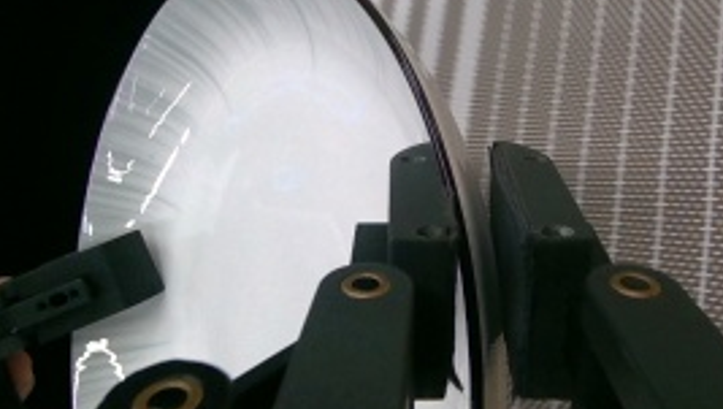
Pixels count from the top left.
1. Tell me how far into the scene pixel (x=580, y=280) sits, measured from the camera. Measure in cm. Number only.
7.4
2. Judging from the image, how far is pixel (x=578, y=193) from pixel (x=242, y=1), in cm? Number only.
11.4
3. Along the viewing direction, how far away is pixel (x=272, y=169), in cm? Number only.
17.9
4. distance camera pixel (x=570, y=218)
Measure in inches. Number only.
3.1
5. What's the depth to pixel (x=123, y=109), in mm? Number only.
206
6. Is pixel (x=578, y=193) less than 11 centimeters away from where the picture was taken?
No
